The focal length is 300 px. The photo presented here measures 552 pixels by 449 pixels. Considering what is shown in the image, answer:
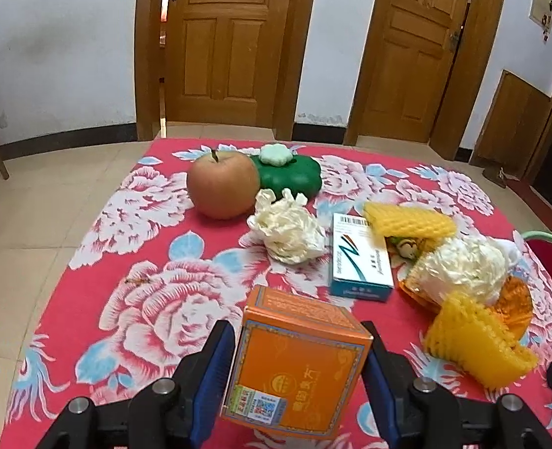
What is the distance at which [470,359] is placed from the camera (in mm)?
161

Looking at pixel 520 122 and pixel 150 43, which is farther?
pixel 520 122

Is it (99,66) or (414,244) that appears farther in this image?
(99,66)

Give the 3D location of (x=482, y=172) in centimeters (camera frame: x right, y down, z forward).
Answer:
(169.1, -47.4, 207.5)

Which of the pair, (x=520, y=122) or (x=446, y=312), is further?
(x=520, y=122)

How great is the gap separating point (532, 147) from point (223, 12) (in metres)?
2.78

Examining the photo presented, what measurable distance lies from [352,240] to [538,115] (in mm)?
2868

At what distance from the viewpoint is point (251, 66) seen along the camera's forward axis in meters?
1.79

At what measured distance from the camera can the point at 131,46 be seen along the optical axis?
1.37 meters

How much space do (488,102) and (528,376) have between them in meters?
2.43

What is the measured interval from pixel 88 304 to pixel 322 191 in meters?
0.27

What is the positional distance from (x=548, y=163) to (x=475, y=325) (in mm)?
3052

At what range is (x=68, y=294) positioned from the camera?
0.20 m

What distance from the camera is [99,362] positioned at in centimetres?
16.2

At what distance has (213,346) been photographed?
0.09m

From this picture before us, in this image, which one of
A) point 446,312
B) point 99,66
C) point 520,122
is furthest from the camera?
point 520,122

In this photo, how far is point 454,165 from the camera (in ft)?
6.70

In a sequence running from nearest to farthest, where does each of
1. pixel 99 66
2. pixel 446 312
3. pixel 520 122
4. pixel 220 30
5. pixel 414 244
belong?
pixel 446 312, pixel 414 244, pixel 99 66, pixel 220 30, pixel 520 122

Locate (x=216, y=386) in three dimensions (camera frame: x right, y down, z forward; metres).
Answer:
(-0.019, 0.049, 0.082)

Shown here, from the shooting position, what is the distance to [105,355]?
0.17 m

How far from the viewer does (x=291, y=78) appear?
1660mm

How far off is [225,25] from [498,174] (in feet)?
7.45

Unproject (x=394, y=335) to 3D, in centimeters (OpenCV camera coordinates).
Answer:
(8.8, 8.2, 20.4)
